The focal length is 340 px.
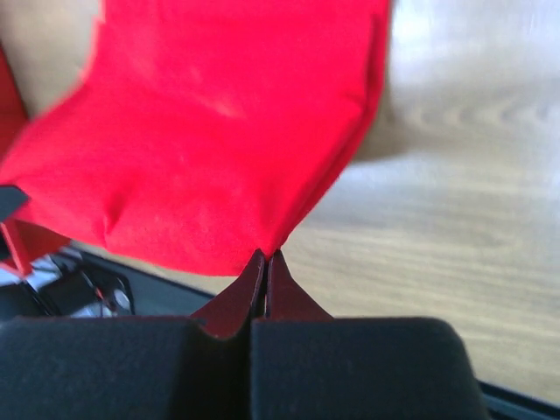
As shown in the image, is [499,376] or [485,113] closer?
[485,113]

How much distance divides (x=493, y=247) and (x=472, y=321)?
59mm

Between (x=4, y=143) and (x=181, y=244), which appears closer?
(x=181, y=244)

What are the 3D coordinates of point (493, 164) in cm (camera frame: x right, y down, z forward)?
(11.8, -2.6, 18.9)

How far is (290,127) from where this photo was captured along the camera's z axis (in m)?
0.23

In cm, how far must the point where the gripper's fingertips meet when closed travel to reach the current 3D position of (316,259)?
13.8

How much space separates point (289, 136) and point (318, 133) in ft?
0.07

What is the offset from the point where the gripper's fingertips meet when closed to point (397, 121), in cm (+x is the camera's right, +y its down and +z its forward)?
(7.6, -7.4, 5.8)

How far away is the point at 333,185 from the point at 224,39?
129 millimetres

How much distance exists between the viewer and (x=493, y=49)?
0.558ft

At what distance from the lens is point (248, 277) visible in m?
0.11

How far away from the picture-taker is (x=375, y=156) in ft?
0.73

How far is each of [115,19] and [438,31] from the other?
255mm

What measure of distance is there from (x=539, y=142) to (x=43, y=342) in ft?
0.71

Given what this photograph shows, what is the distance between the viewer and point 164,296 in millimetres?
433

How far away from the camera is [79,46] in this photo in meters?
0.34

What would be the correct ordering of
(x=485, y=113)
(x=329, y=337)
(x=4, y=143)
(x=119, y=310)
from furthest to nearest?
(x=119, y=310) → (x=4, y=143) → (x=485, y=113) → (x=329, y=337)

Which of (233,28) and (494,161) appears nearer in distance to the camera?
(494,161)

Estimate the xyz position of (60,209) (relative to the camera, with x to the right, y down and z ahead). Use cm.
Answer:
(-14.4, -0.1, 22.1)

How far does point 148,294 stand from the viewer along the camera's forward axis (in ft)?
1.50

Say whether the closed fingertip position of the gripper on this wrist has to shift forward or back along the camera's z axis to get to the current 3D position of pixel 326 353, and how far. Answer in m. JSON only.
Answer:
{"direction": "back", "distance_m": 0.117}

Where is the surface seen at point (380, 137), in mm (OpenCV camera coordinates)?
(62, -47, 216)

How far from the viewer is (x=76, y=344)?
1.29 inches

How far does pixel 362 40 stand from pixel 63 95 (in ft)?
1.14

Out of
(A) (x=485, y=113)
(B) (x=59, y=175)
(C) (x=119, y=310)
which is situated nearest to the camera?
(A) (x=485, y=113)

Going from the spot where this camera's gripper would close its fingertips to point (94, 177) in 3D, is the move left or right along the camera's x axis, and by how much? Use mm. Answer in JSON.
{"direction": "left", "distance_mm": 117}

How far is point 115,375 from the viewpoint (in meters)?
0.03
